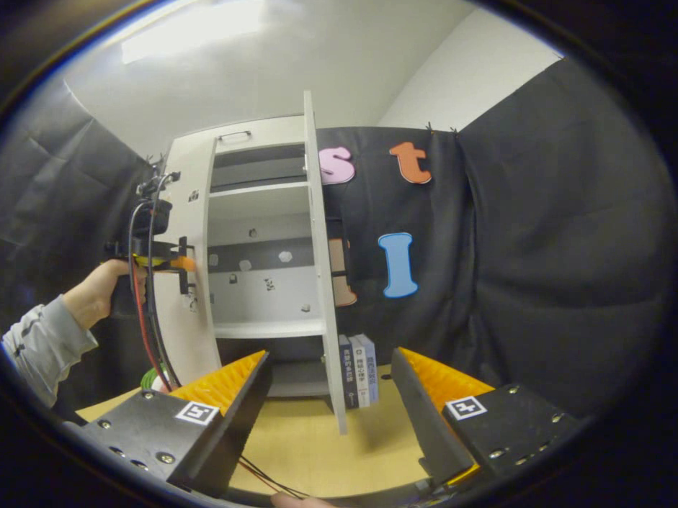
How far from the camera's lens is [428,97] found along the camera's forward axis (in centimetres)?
122.4

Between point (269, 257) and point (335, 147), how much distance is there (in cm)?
64.6

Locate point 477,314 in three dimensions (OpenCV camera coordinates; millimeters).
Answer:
(650, 317, 904)

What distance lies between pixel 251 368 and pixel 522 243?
985mm

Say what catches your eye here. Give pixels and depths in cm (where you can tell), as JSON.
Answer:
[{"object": "pale wooden table", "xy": [313, 453]}, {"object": "white cabinet", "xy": [190, 331], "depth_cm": 42.5}]

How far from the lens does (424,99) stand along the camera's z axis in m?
1.271

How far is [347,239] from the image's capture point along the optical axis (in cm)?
91.7

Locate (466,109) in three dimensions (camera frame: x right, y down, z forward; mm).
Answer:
(747, -948, 918)

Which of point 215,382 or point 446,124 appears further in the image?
point 446,124

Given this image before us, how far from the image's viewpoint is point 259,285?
0.802 metres

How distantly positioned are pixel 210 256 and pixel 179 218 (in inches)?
13.85

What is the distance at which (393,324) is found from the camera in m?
0.907

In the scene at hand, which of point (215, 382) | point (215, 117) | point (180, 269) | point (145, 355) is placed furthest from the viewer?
point (215, 117)

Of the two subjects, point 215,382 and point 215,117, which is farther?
point 215,117

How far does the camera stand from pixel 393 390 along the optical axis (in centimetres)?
72.3

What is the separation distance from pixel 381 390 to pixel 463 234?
0.829m

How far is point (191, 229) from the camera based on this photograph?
452 mm

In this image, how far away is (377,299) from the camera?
0.909 meters
